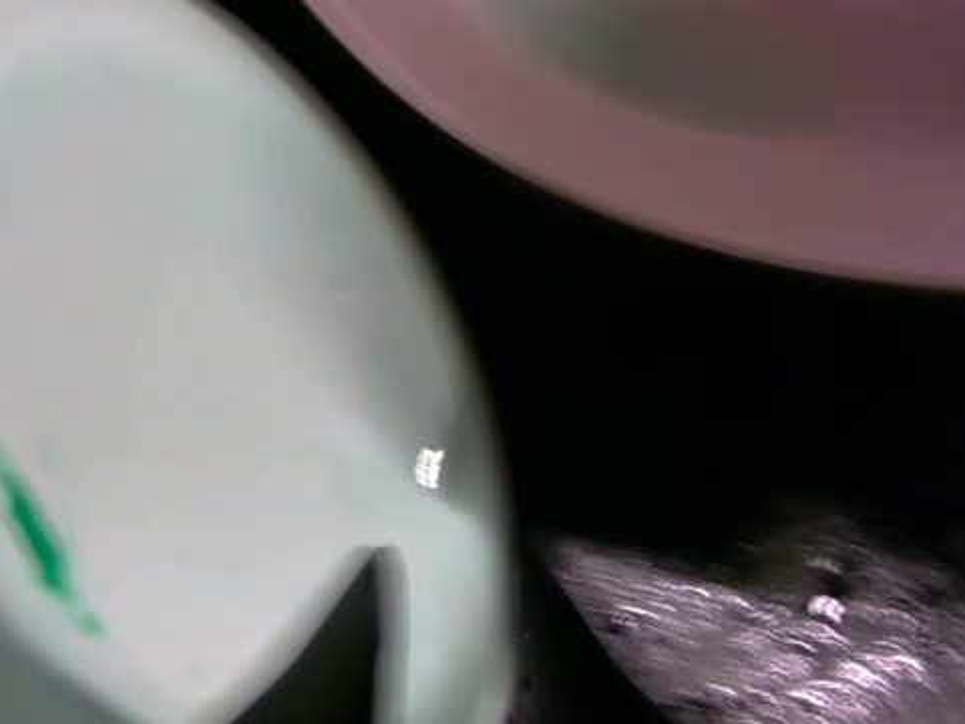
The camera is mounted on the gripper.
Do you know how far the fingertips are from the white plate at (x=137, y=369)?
8.2 cm
